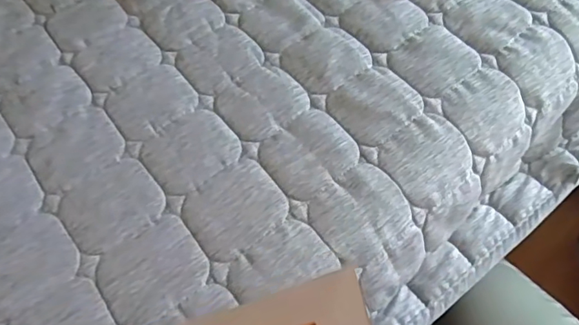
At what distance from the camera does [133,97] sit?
0.446 metres

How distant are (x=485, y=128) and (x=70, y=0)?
41.2 centimetres

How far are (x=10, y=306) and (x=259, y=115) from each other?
8.03 inches

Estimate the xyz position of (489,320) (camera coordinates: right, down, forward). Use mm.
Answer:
(206, 164, 497)

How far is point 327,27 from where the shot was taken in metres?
0.439

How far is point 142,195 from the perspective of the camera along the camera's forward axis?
397mm

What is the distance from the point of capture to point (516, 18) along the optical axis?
390mm

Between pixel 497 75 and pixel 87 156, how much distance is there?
1.074 feet

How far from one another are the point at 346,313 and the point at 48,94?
1.043 feet

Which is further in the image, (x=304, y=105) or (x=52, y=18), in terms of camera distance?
(x=52, y=18)

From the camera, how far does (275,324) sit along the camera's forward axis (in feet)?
1.035

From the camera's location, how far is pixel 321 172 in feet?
1.215

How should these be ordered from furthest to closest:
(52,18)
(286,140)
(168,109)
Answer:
(52,18), (168,109), (286,140)

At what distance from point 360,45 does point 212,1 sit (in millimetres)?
154

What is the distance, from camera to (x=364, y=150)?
1.222 feet

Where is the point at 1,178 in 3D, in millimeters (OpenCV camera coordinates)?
(-211, 10, 433)

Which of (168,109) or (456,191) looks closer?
(456,191)

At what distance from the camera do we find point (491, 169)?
378 millimetres

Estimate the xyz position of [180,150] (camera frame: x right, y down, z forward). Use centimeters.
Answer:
(-8.0, -1.0, 40.9)

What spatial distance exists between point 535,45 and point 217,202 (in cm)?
28.1

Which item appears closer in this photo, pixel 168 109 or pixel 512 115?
pixel 512 115

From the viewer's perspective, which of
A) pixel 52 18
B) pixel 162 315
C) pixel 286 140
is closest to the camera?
pixel 162 315

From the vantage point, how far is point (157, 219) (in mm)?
387
